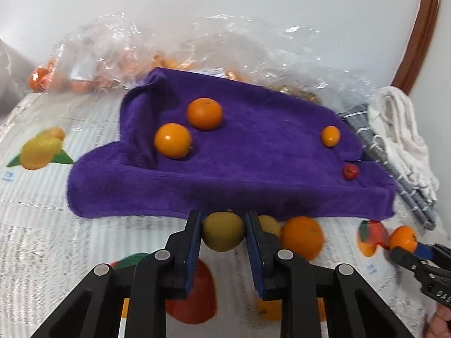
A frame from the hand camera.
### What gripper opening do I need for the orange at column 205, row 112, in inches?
1.6 in

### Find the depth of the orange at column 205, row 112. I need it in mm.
218 mm

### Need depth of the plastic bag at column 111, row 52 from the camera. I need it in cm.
22.6 cm

